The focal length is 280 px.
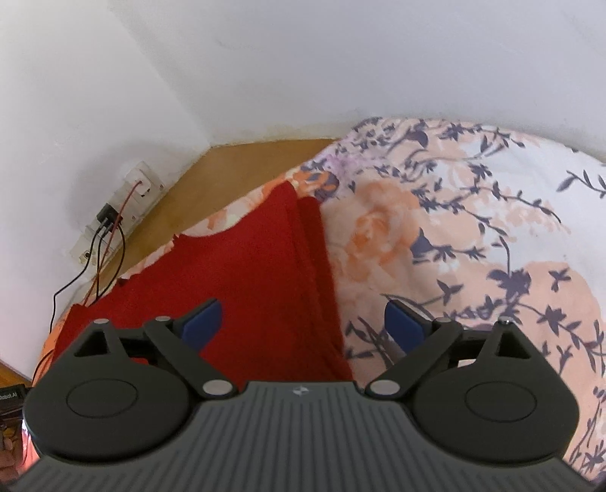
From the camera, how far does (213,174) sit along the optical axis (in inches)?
20.07

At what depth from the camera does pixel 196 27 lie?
32.5 centimetres

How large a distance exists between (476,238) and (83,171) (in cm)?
64.7

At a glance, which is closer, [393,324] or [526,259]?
[393,324]

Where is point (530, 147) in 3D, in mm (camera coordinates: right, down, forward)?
(207, -83, 186)

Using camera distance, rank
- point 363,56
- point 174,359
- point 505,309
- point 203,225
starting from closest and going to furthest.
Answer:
point 174,359, point 505,309, point 363,56, point 203,225

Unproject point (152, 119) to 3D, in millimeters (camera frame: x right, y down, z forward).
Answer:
(-332, -261, 520)

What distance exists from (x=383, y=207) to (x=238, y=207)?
0.20m

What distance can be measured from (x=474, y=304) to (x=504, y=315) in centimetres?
2.3

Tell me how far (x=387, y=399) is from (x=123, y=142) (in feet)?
2.09

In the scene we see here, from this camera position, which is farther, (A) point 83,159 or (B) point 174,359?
(A) point 83,159

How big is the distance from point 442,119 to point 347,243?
0.17m

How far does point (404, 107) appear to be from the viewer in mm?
281

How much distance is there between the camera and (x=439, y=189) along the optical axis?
220 mm

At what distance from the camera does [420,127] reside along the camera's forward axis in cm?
25.8

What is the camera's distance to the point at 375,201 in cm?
24.9

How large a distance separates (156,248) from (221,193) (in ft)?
0.47

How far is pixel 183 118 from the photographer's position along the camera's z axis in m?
0.57

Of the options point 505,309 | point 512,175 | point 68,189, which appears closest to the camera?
point 505,309

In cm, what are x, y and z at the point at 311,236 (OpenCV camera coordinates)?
(0.7, -0.1, 23.7)

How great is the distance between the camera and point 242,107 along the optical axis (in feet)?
1.48

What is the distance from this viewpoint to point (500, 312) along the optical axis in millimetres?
145

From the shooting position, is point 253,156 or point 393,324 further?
point 253,156
